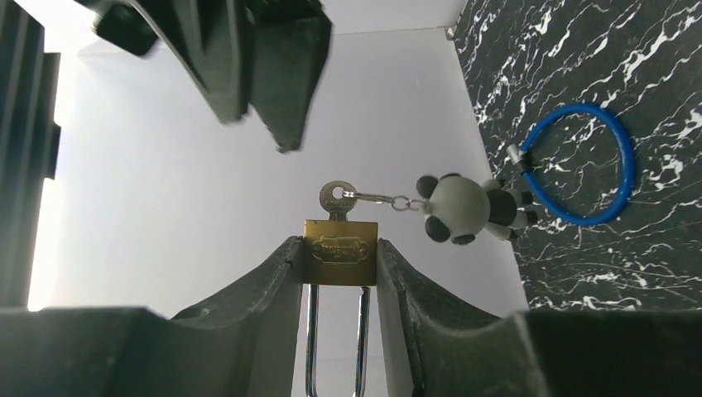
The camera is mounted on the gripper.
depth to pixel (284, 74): 18cm.
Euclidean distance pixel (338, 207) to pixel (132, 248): 75cm.
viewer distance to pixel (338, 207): 14cm.
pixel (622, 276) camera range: 47cm.
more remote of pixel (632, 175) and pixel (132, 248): Pixel (132, 248).
